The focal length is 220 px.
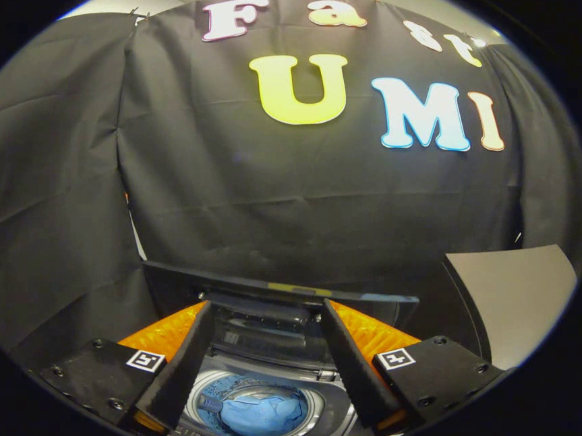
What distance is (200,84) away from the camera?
0.557 meters

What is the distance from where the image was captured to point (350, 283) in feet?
2.696

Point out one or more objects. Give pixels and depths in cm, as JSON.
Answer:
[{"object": "small washing machine", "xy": [265, 373], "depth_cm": 31.6}]

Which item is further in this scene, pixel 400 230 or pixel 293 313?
pixel 400 230

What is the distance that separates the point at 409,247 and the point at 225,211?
690mm

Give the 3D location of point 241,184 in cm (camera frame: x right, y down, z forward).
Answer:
(-16.1, -12.6, 69.6)

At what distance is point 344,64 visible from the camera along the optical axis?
0.561 metres

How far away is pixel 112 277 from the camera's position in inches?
20.00

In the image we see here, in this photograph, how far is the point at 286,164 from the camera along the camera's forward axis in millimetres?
694

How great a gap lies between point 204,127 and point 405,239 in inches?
32.76

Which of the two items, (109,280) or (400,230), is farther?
(400,230)

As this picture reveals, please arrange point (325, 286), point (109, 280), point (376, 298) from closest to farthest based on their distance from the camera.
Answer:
point (376, 298), point (109, 280), point (325, 286)

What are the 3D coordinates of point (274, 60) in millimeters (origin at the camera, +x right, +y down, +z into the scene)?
(-40, -609, 562)

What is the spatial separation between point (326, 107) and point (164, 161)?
1.839ft

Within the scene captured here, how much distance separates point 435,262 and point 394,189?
410 mm

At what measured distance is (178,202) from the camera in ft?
2.159

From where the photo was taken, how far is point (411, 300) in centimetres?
20.6

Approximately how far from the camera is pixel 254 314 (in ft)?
0.744
